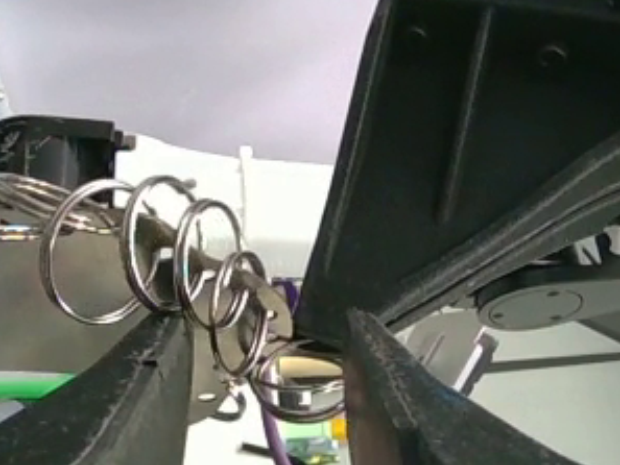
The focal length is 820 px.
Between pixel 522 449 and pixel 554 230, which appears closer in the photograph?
pixel 522 449

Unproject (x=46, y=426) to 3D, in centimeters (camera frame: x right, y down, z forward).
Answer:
(-2.9, 2.1, 8.8)

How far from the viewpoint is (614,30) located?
0.563ft

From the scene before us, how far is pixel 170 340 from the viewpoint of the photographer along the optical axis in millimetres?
120

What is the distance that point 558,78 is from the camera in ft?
0.586

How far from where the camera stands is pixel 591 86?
17.8 cm

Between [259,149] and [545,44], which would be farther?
[259,149]

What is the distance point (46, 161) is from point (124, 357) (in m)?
0.285

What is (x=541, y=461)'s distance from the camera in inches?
3.11

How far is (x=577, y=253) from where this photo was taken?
42.5 cm

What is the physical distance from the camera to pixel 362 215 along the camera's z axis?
0.169 m

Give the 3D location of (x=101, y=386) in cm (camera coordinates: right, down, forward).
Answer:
(-2.6, 1.9, 10.0)

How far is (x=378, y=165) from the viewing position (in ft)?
0.567

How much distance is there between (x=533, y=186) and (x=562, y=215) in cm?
1.0

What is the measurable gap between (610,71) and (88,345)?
4.80 inches

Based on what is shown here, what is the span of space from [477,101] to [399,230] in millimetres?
34

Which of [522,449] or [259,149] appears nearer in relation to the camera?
[522,449]

